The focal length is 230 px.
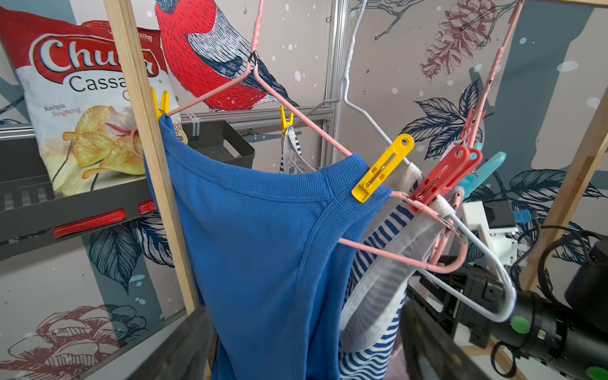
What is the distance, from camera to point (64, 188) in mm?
288

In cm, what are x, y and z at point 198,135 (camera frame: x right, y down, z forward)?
(-20.2, -9.8, 43.9)

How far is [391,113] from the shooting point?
0.646 metres

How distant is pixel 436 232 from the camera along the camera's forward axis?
181 millimetres

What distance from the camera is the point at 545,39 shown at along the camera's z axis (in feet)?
1.386

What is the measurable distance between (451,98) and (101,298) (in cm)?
85.9

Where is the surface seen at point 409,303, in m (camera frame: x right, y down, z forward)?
(0.042, 0.042, 0.095)

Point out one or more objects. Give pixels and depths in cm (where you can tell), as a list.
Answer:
- flat yellow clothespin (382, 169): 17.5 cm
- red peg (445, 175): 17.8 cm
- teal peg (484, 170)
- small yellow peg (165, 104): 28.2 cm

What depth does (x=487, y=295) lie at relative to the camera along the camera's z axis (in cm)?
22.8

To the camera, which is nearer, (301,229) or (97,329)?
(301,229)

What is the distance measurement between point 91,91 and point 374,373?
0.472 meters

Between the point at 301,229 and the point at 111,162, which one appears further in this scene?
the point at 111,162

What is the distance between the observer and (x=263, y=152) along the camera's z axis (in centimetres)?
66.8

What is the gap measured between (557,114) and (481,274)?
424mm

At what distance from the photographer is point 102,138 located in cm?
31.4

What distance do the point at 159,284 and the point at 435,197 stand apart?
0.605 m

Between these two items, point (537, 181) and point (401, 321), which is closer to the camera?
point (401, 321)

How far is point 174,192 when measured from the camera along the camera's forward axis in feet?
0.928
